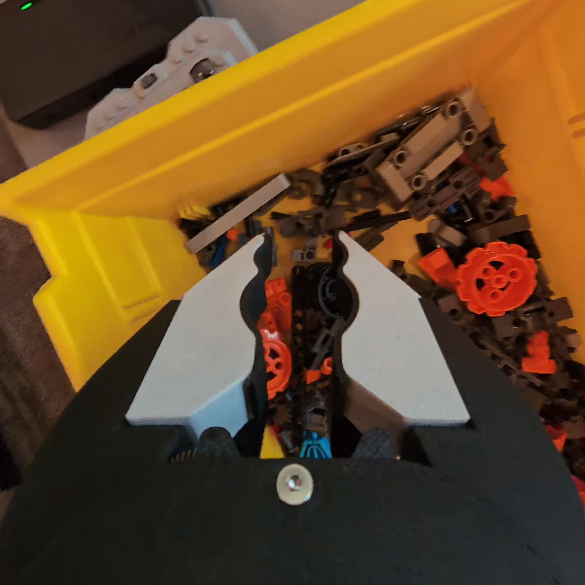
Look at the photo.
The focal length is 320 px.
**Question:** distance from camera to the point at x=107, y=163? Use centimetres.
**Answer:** About 10.0 centimetres.

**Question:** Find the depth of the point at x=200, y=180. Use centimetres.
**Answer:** About 14.2 centimetres from the camera.

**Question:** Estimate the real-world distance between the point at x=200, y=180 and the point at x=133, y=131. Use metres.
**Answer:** I get 0.052 metres.

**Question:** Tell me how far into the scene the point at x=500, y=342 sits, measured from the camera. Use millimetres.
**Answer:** It's roughly 173 millimetres from the lens.

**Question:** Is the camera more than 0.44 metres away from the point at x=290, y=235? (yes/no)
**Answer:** no

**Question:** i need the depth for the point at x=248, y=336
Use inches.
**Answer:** Roughly 3.3 inches.

